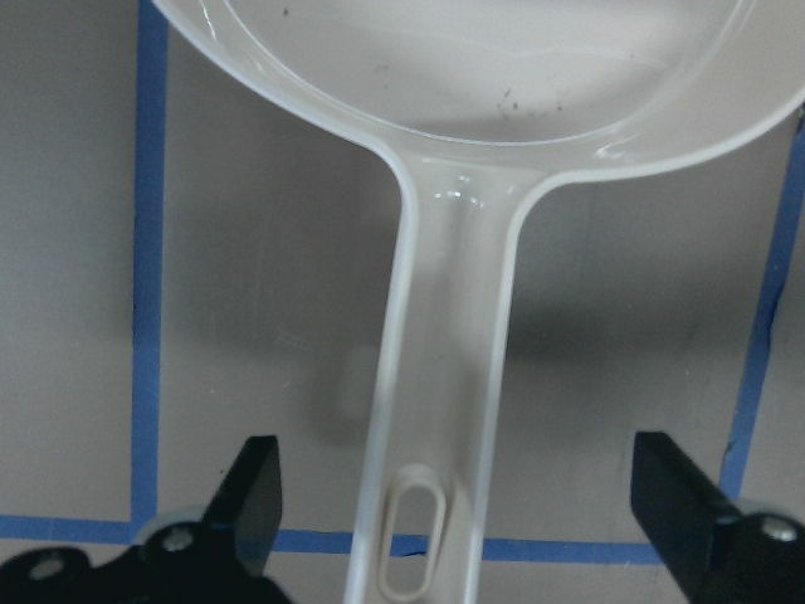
1. The gripper needs to line up with the dustpan handle at <440, 379>; what side-to-side move does that take? (in mm) A rough figure will do.
4 millimeters left.
